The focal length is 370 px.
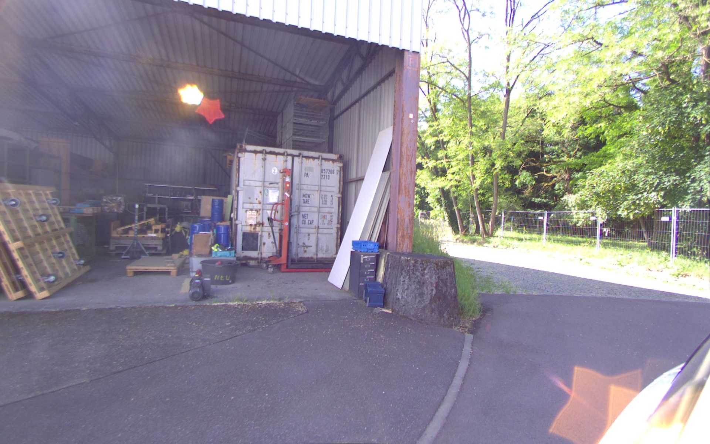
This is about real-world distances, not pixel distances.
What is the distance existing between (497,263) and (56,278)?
1146 cm

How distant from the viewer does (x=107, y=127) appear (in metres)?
15.5

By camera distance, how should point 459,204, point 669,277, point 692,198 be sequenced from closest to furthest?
point 669,277 → point 692,198 → point 459,204

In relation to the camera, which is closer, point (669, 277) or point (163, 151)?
point (669, 277)

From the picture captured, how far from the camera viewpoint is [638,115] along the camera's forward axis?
1218 cm

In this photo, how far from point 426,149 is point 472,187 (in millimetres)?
5577

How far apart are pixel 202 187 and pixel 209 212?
8.74 meters

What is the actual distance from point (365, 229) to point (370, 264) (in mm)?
778

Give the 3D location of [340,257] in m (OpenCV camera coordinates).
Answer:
(-0.19, 0.72, 6.88)

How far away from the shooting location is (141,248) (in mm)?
8396

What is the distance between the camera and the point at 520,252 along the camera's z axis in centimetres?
1695

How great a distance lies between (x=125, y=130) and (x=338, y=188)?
12710mm

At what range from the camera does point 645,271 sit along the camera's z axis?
1153 cm

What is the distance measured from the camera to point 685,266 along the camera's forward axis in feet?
35.6

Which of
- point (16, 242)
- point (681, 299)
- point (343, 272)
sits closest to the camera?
point (16, 242)

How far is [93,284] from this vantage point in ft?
18.6

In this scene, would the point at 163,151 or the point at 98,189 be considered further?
the point at 163,151

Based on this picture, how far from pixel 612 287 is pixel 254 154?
8501 millimetres

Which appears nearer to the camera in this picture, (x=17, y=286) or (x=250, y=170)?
(x=17, y=286)

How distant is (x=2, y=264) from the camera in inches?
183

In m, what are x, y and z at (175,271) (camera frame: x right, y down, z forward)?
(-3.15, 0.94, 6.63)

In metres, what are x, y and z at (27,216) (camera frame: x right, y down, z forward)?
(-4.68, -0.02, 5.33)

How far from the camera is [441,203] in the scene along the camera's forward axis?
28.8 meters
